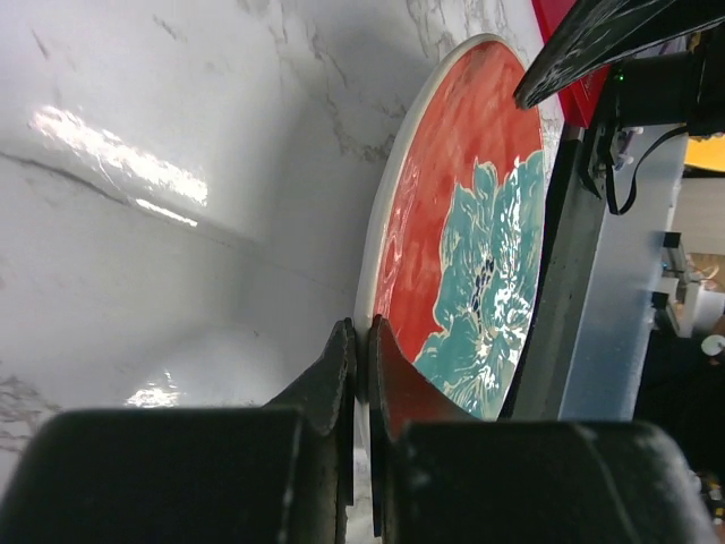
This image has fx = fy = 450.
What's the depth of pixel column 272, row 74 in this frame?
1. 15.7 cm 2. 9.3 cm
1.
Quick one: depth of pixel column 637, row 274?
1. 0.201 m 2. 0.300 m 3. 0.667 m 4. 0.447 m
3.
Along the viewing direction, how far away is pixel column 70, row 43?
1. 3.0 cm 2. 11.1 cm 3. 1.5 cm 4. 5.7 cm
2.
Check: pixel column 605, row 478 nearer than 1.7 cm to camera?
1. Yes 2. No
2.
